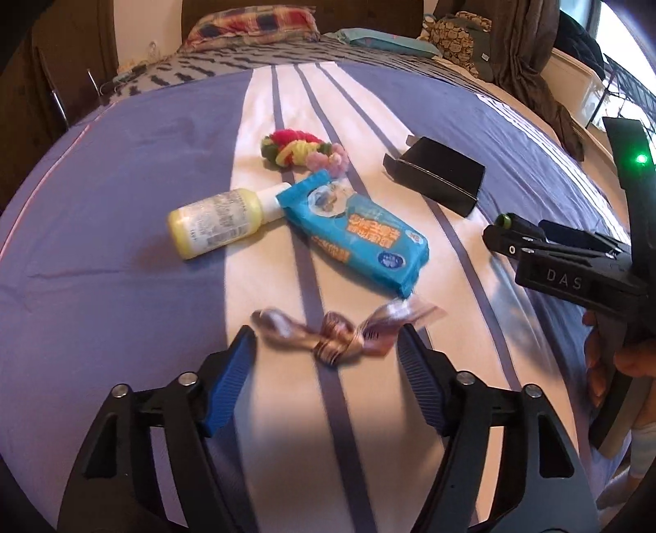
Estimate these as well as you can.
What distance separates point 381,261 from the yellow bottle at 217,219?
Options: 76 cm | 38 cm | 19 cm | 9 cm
9 cm
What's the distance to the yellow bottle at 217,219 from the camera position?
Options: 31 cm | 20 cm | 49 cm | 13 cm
13 cm
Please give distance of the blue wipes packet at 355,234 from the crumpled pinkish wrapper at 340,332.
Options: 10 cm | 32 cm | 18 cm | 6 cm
6 cm
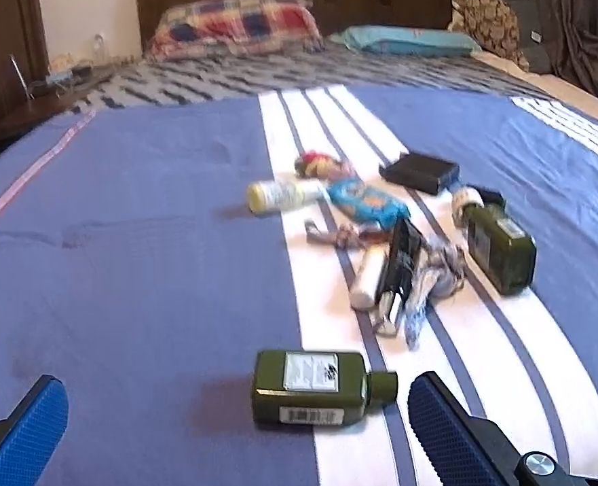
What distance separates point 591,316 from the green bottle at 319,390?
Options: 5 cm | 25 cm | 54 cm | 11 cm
25 cm
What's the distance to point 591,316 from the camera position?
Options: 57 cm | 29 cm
29 cm
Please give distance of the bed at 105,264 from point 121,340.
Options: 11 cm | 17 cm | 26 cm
11 cm
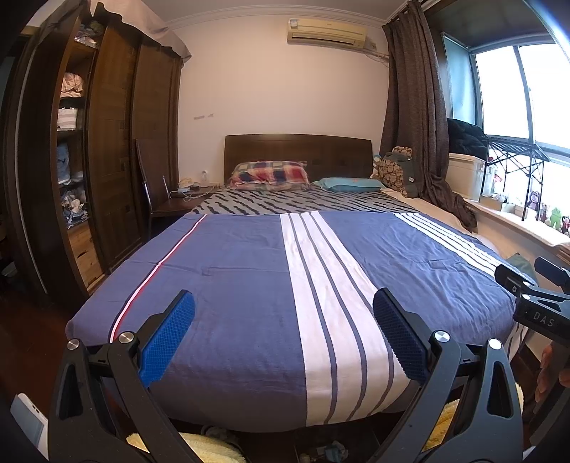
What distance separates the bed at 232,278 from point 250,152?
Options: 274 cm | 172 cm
172 cm
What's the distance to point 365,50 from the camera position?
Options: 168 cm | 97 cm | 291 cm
168 cm
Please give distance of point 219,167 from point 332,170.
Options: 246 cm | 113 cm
113 cm
